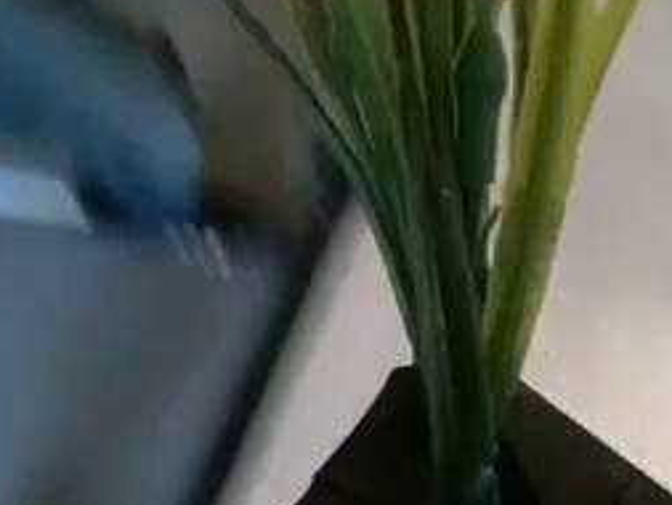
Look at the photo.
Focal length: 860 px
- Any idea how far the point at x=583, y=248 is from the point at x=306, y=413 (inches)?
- roughly 5.0 in
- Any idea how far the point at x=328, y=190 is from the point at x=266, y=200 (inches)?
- roughly 1.0 in
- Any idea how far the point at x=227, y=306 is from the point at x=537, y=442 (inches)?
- roughly 10.4 in
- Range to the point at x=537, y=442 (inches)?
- Maybe 3.2 in.
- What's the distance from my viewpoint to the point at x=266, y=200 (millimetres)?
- About 353 mm from the camera.
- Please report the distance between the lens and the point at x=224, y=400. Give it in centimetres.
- Maybe 32.6 cm.
